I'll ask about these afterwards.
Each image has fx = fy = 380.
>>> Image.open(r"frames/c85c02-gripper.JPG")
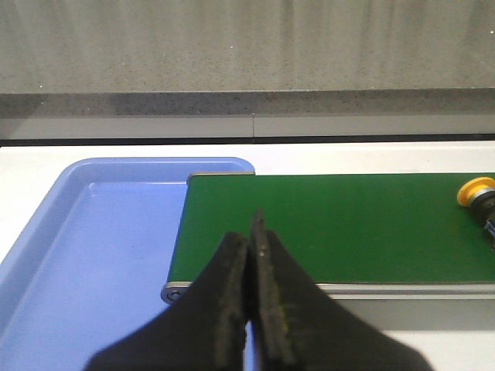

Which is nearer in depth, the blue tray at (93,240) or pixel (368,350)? pixel (368,350)
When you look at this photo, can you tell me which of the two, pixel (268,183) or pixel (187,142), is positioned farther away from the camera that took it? pixel (187,142)
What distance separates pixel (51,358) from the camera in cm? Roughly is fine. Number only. 34
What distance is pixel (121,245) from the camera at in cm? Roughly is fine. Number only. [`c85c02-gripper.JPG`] 45
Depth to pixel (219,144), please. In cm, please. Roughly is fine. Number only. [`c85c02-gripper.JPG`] 63
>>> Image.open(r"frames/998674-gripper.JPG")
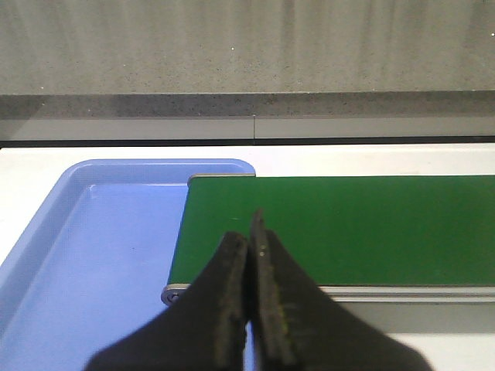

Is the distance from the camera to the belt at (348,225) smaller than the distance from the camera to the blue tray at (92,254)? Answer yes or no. Yes.
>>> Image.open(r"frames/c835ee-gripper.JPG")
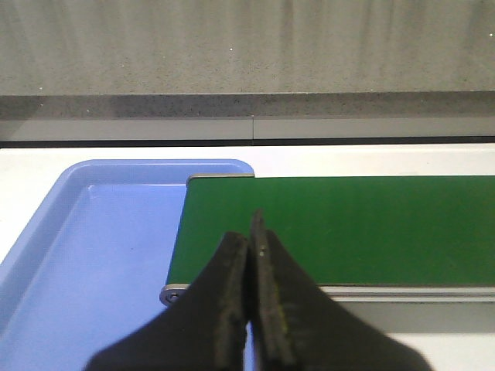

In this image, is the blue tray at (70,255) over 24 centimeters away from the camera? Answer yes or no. Yes.
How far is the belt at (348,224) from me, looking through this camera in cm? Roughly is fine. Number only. 38
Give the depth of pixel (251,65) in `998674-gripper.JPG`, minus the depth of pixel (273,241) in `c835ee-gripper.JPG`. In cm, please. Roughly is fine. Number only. 55
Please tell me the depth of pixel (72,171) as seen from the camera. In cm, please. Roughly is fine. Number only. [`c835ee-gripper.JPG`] 53
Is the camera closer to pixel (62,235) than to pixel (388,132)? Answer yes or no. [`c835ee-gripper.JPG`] Yes.
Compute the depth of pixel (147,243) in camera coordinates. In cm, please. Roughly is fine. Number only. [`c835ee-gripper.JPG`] 45
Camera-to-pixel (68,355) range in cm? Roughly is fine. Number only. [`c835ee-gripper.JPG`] 34
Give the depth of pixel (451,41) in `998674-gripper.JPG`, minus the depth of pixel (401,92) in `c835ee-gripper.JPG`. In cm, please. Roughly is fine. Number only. 16
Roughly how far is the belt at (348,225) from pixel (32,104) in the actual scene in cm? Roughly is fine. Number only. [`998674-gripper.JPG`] 50
